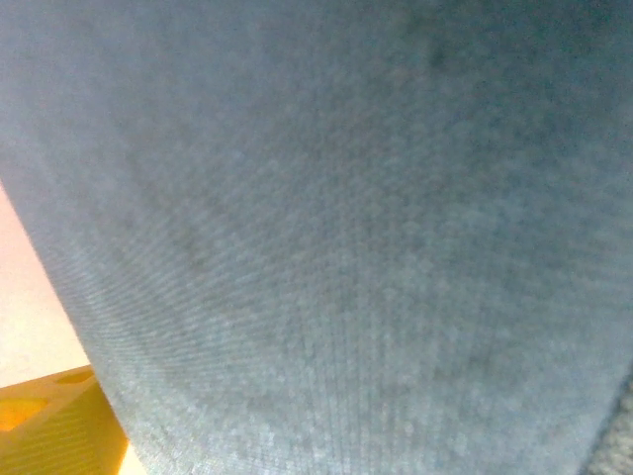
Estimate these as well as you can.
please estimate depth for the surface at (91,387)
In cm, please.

7.7 cm

